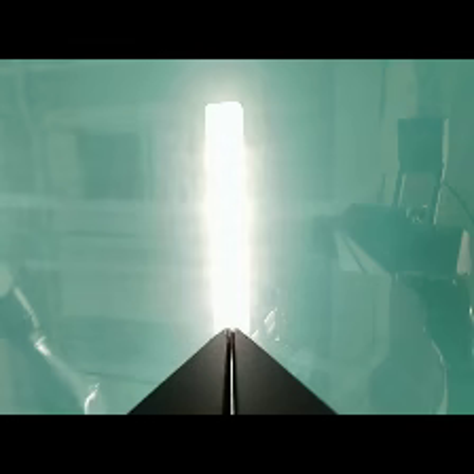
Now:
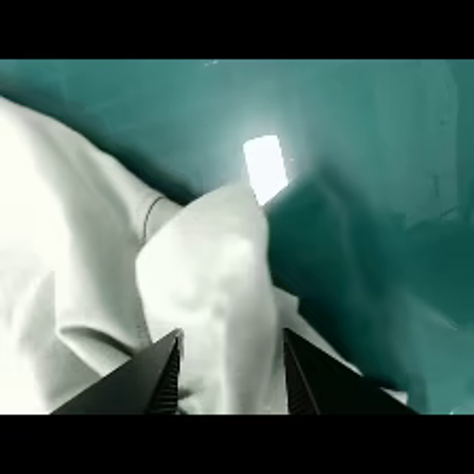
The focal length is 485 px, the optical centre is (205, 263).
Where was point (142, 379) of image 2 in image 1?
on the gripper
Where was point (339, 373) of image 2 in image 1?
on the gripper
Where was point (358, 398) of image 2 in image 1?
on the gripper
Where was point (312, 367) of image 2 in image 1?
on the gripper
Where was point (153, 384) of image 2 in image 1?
on the gripper
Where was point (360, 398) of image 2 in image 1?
on the gripper
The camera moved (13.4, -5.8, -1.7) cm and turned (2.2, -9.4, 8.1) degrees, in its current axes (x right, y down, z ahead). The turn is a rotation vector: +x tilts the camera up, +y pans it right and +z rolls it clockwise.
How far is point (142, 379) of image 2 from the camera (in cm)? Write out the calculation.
Same point in image 1: it moves with the camera, so can't triangulate
Estimated depth ≈ 12.6 cm
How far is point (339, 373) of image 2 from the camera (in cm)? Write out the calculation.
Same point in image 1: it moves with the camera, so can't triangulate
Estimated depth ≈ 12.5 cm
